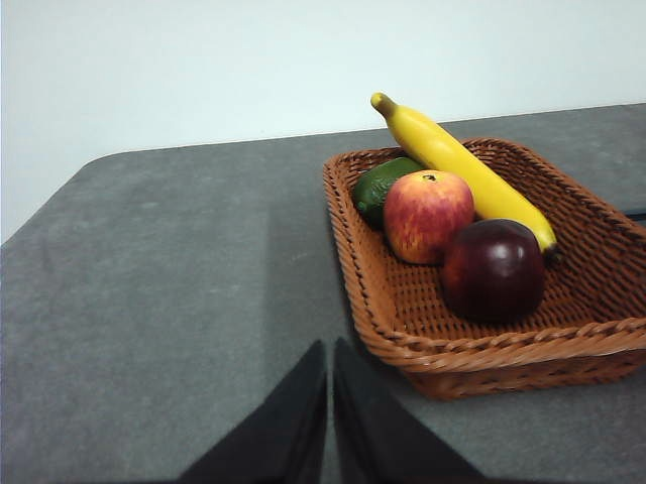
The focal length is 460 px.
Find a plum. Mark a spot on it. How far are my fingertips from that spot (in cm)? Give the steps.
Where the fingertips would meet: at (334, 352), depth ~ 12.3 cm
Plum: at (493, 269), depth ~ 26.8 cm
Ahead = object depth - fingertip depth = 26.8 - 12.3 = 14.5 cm
Right of the fingertips ~ 9.4 cm
Down from the fingertips ~ -1.4 cm
Distance = sqrt(ahead**2 + right**2 + down**2) = sqrt(14.5**2 + 9.4**2 + (-1.4)**2) = 17.3 cm
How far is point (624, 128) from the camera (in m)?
0.653
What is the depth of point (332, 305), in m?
0.345
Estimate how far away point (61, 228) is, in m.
0.484
